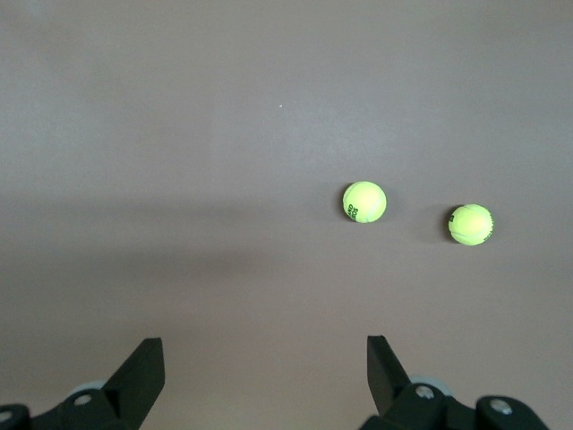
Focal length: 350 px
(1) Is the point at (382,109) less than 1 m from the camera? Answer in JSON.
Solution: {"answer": true}
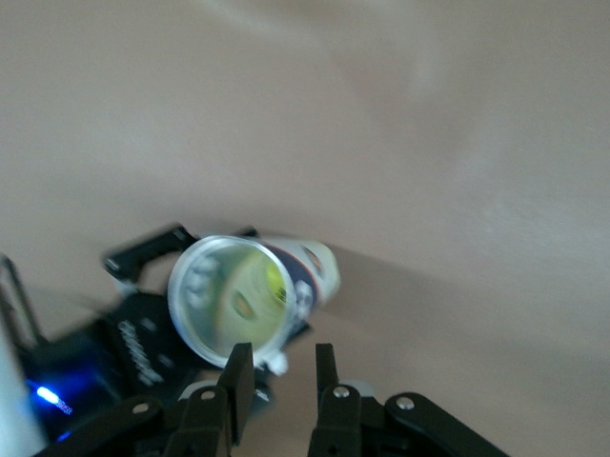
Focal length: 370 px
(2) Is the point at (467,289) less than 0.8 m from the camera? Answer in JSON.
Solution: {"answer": true}
